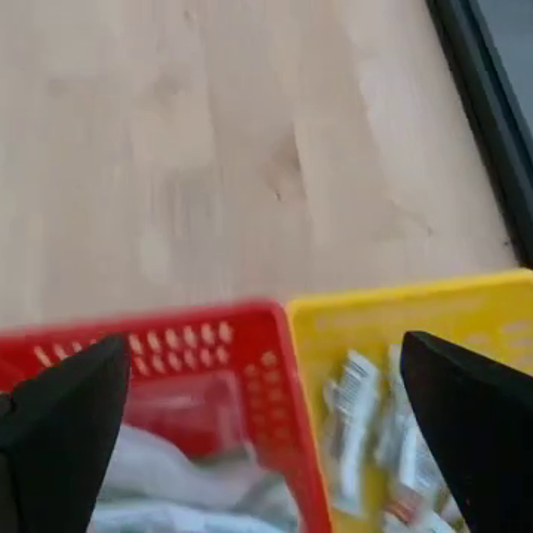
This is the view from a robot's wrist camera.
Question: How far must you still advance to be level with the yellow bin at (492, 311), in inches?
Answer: 3.6 inches ahead.

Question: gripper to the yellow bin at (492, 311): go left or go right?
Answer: I'm going with right.

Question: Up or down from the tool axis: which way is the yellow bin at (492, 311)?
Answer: Go down.

